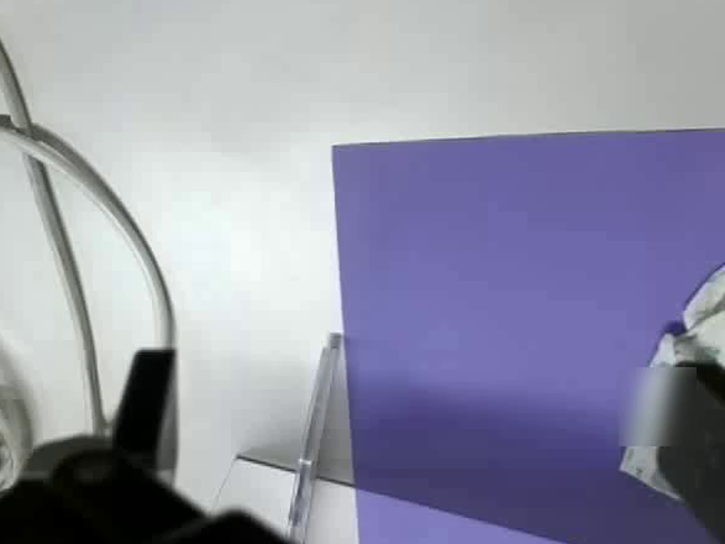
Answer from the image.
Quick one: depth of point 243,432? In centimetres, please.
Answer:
58.6 centimetres.
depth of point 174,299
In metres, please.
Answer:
0.559 metres.
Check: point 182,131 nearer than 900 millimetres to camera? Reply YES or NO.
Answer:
YES.
